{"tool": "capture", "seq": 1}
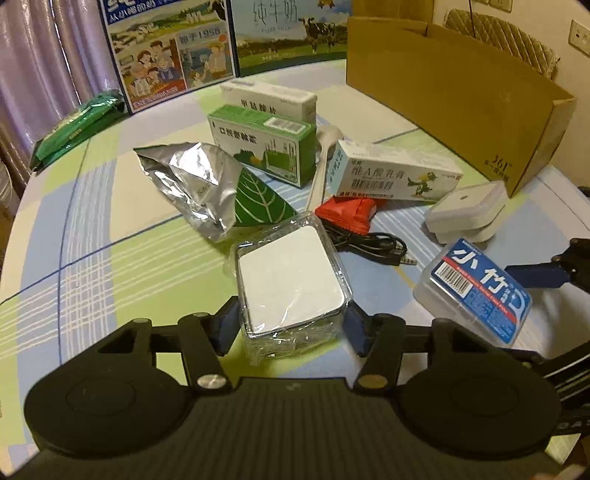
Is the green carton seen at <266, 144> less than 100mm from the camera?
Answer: no
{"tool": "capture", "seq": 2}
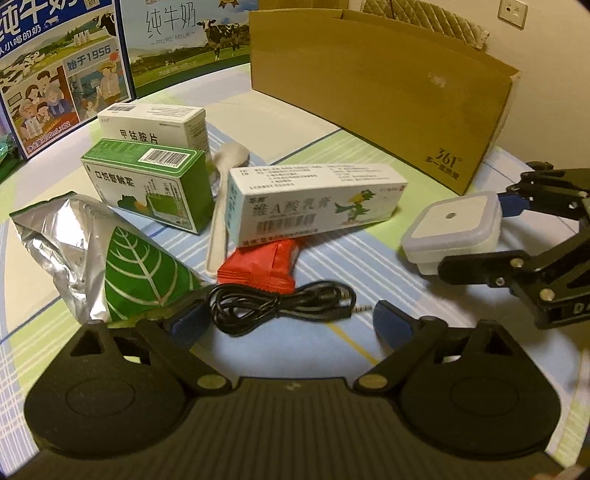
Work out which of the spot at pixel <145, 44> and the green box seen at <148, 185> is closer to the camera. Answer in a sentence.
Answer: Comparing the spot at pixel <145, 44> with the green box seen at <148, 185>, the nearer to the camera is the green box seen at <148, 185>.
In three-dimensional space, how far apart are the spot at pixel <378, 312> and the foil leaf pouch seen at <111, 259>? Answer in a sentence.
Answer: Measured point to point, the spot at pixel <378, 312> and the foil leaf pouch seen at <111, 259> are 147mm apart.
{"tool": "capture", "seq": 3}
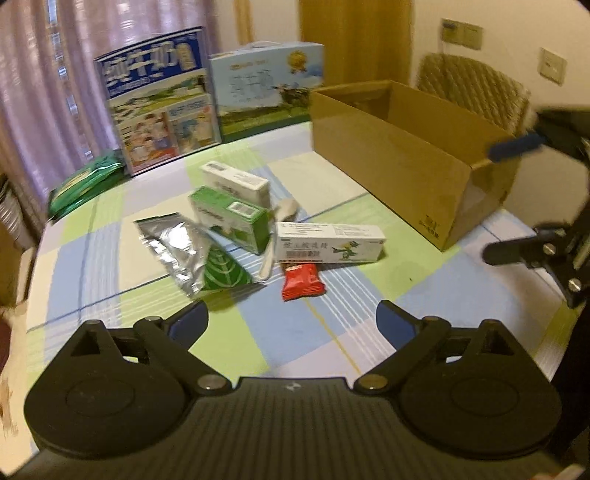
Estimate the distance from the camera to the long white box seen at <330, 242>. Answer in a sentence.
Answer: The long white box seen at <330, 242> sits 292mm from the camera.
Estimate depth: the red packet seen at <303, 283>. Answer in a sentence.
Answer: From the lens, the red packet seen at <303, 283> is about 295mm away.
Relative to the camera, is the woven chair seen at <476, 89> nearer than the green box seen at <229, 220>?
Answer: no
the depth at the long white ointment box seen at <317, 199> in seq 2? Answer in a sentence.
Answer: The range from the camera to the long white ointment box seen at <317, 199> in seq 2 is 156mm.
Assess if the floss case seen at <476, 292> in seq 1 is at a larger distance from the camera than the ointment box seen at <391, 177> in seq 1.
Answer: no
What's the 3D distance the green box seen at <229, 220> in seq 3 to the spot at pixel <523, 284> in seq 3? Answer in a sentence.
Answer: The direct distance between the green box seen at <229, 220> in seq 3 and the spot at pixel <523, 284> in seq 3 works out to 406mm.
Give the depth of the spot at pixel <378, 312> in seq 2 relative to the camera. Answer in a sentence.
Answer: Relative to the camera, the spot at pixel <378, 312> in seq 2 sits at a depth of 134mm.
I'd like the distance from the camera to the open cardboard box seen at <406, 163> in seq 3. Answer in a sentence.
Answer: The estimated depth of the open cardboard box seen at <406, 163> in seq 3 from the camera is 326mm.
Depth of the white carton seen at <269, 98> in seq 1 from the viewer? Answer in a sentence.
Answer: The white carton seen at <269, 98> in seq 1 sits 251mm from the camera.
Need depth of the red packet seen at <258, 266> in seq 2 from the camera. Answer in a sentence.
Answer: The depth of the red packet seen at <258, 266> in seq 2 is 157mm.
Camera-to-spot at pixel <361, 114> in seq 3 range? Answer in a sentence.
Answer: Along the camera's viewing axis, the spot at pixel <361, 114> in seq 3 is 360mm out.
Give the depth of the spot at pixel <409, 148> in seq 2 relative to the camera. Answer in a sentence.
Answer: From the lens, the spot at pixel <409, 148> in seq 2 is about 252mm away.
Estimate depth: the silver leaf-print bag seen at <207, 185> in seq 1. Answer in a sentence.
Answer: By my estimate, the silver leaf-print bag seen at <207, 185> in seq 1 is 215mm from the camera.
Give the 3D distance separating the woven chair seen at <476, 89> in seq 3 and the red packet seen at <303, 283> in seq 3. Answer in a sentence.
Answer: The segment joining the woven chair seen at <476, 89> in seq 3 and the red packet seen at <303, 283> in seq 3 has a length of 842mm.
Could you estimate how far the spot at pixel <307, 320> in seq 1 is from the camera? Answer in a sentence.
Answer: Measured from the camera, the spot at pixel <307, 320> in seq 1 is 134mm away.
